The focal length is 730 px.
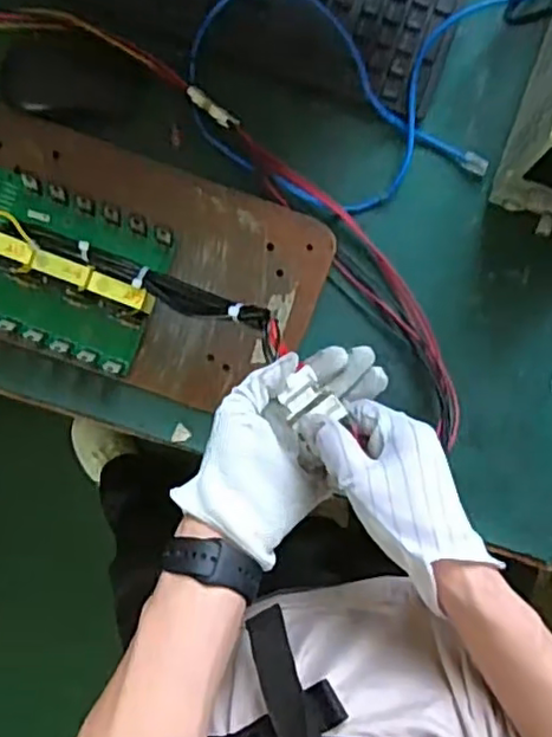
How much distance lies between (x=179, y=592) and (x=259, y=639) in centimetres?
6.0

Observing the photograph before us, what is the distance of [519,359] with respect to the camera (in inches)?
25.10

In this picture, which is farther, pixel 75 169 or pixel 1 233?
pixel 75 169

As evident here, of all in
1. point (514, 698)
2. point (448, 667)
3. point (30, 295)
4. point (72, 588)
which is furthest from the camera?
point (72, 588)

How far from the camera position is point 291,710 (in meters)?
0.397

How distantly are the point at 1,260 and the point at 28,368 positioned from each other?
9.9 centimetres

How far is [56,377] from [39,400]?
2.4 centimetres

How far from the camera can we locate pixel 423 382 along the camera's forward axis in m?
0.615

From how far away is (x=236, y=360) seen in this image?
0.629 m

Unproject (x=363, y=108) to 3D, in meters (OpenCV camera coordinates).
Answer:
(0.075, -0.221, 0.637)

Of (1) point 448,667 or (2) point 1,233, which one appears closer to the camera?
(1) point 448,667

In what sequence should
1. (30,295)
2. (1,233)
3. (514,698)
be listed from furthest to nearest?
1. (30,295)
2. (1,233)
3. (514,698)

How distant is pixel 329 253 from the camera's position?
0.636 meters

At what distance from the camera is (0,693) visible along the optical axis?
1421 millimetres

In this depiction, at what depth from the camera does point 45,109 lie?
64.3 centimetres

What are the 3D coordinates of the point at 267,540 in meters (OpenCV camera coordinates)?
(-0.005, 0.110, 0.463)

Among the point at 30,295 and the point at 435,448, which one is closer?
the point at 435,448

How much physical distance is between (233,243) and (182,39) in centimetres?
18.1

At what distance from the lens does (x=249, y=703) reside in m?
0.451

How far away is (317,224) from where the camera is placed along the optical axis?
63.8cm

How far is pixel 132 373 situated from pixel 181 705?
12.08 inches

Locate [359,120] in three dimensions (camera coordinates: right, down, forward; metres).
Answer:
(0.073, -0.212, 0.641)

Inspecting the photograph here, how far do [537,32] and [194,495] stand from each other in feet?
1.679
